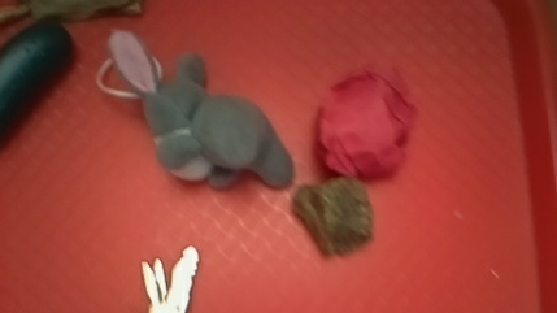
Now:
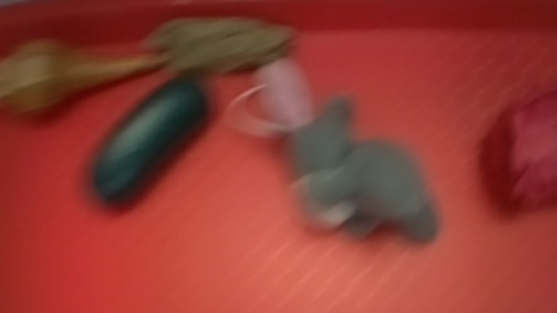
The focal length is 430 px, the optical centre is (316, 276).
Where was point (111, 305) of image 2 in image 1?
out of view
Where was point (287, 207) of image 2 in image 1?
[145, 140]
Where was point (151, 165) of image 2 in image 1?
[15, 107]
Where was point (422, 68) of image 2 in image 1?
[266, 8]
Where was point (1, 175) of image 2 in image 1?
out of view
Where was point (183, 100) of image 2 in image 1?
[40, 46]
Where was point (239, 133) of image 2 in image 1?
[98, 74]
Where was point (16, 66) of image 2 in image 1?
out of view
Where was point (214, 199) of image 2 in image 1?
[78, 136]
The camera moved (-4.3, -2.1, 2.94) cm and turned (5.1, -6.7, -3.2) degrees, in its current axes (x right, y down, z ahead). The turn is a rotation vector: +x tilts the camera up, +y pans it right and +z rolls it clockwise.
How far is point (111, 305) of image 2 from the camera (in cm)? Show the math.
In image 1: out of view, so can't triangulate
Depth ~ 18.8 cm
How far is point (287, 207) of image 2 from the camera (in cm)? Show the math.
In image 1: (145, 140)
Lens distortion: small
Without the rotation = (145, 140) rotated by (-5.1, 6.7, 3.2) degrees = (210, 178)
Shift in x = 210 - 287 = -77 px
Pixels from centre = 210 - 316 = -106 px
Depth = (focal length * move right - pixels from centre * move ahead) / shift = (430 * (-4.3) - (-106) * 2.94) / (-77) = (-1849 - (-311.64)) / (-77) = -1537.36 / (-77) = 20.0 cm
